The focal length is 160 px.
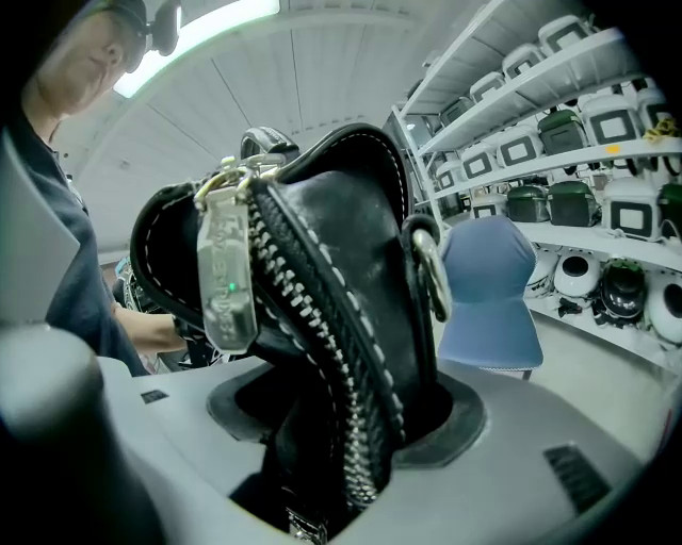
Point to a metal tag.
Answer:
(226, 278)

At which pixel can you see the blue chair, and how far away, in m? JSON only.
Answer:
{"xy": [490, 293], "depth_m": 0.608}

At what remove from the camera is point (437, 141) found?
0.937 m

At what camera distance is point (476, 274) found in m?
0.632

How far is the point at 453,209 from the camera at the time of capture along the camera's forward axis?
442.8 cm

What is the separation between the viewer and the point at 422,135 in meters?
3.471

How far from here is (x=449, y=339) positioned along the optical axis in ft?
1.915

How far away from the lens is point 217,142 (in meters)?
1.674

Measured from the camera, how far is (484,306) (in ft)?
2.059

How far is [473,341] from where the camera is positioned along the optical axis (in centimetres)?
51.9
